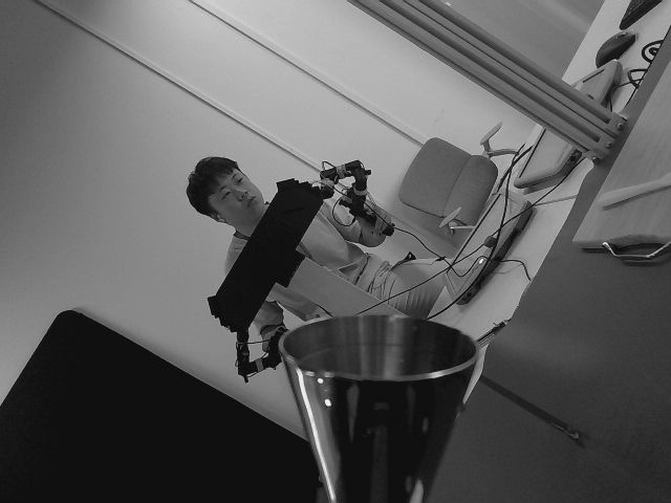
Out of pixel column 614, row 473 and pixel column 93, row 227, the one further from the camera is pixel column 93, row 227.
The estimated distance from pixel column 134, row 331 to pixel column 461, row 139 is 202 centimetres.
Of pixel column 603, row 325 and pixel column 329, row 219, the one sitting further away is pixel column 329, row 219.
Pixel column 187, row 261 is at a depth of 252 centimetres.
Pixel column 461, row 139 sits 272 centimetres from the camera.
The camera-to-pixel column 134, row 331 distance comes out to 246 centimetres.
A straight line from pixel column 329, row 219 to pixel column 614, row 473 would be 141 centimetres long.
